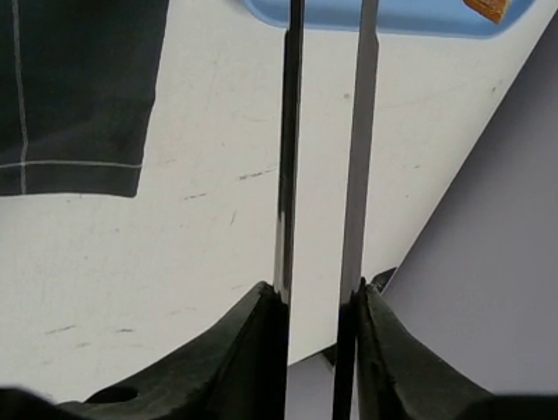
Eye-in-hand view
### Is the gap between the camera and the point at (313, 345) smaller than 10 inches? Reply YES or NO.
NO

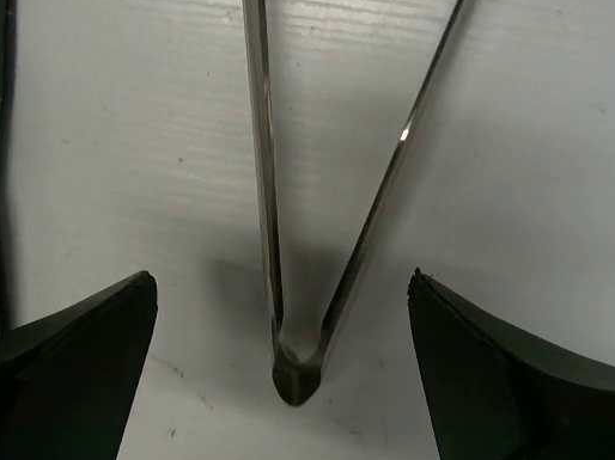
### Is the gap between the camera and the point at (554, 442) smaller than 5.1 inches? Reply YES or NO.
YES

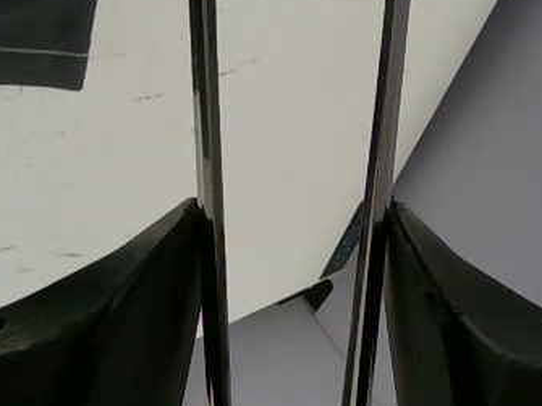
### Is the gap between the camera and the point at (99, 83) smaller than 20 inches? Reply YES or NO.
YES

